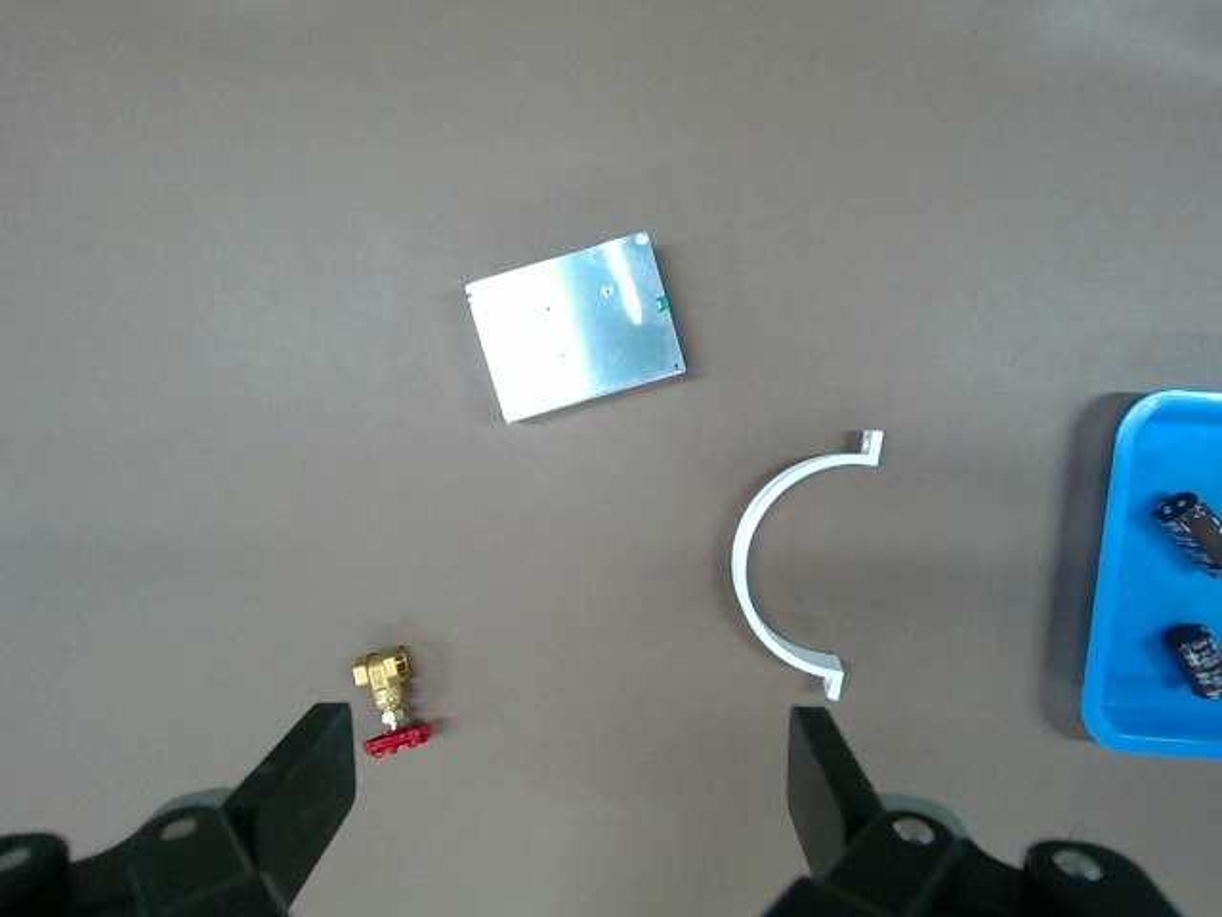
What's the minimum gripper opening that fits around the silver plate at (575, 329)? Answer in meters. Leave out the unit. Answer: 0.129
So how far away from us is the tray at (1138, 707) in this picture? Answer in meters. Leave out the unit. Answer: 0.555
